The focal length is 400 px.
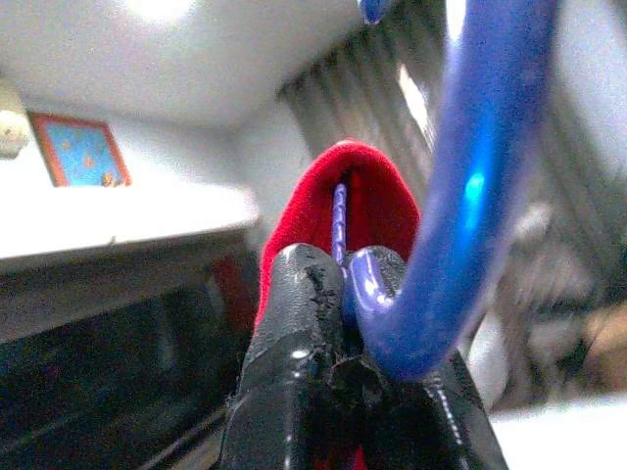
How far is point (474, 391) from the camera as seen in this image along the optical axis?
0.064m

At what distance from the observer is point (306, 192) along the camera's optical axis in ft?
0.400

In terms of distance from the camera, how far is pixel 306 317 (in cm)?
6.3

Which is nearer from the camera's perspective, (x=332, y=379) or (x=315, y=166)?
(x=332, y=379)

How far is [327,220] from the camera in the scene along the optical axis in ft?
0.405

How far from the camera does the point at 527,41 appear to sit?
0.153ft

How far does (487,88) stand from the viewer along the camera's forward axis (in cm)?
5.2

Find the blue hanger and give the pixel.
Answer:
(470,187)

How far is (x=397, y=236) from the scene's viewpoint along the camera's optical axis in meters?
0.126

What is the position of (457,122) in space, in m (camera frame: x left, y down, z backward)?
(-0.020, -0.016, -0.056)

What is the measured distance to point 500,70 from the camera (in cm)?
4.9

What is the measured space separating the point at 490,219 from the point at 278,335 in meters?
0.035

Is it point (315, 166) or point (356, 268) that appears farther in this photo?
point (315, 166)

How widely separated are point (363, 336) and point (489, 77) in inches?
1.62

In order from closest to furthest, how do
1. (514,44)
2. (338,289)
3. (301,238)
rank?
(514,44) → (338,289) → (301,238)

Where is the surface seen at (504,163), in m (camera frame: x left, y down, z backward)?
(-0.026, -0.009, -0.053)
